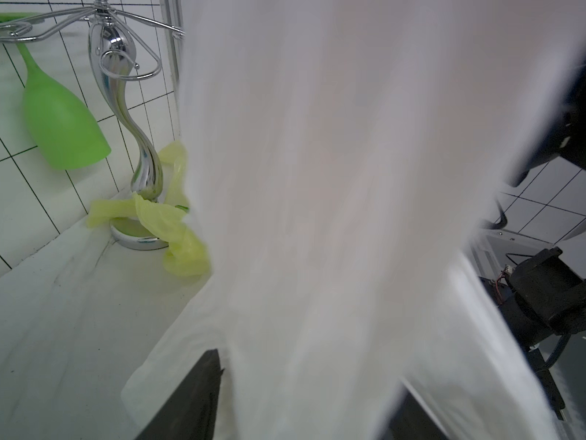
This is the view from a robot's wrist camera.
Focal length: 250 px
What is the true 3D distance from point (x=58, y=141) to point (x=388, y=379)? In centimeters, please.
45.6 cm
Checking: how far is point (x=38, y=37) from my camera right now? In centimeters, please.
30.4 cm
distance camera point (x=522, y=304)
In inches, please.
14.4 in
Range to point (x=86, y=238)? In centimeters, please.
40.2 cm
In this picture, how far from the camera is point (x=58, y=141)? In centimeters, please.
32.9 cm
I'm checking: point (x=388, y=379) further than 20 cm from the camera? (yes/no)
No
